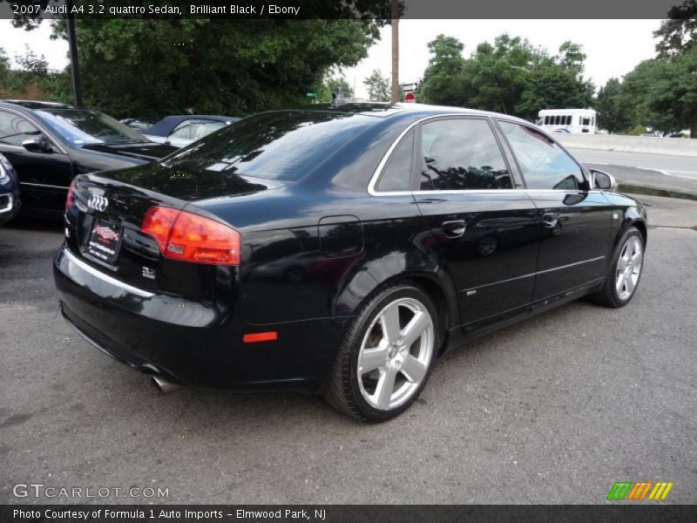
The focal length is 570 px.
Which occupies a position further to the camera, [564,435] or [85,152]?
[85,152]

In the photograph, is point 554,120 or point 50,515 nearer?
point 50,515

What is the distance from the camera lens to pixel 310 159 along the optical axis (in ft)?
9.25

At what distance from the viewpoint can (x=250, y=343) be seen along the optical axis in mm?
2373

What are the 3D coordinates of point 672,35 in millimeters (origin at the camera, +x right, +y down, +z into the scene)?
(34013, -23759, 59781)

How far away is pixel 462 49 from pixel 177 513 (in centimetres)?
8281

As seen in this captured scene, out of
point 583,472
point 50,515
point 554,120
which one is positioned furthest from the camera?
point 554,120

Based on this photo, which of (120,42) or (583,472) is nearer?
(583,472)

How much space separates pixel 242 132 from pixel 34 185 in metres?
4.27

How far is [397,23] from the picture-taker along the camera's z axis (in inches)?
743

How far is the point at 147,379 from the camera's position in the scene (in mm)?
3189

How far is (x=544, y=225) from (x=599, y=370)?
3.26ft

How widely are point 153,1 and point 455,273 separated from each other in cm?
1667

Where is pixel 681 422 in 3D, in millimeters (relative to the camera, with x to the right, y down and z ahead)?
(1775, 856, 3029)

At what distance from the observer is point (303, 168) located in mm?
2758

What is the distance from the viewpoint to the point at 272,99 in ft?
74.7

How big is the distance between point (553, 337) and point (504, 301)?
36.1 inches

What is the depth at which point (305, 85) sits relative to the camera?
78.9 feet

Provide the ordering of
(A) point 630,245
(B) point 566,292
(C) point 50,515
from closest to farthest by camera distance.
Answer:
(C) point 50,515 → (B) point 566,292 → (A) point 630,245

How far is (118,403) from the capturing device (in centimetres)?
296

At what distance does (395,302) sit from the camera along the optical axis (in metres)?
2.80

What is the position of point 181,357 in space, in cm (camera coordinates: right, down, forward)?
(-69, 40, 236)

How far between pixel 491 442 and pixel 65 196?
5516 mm
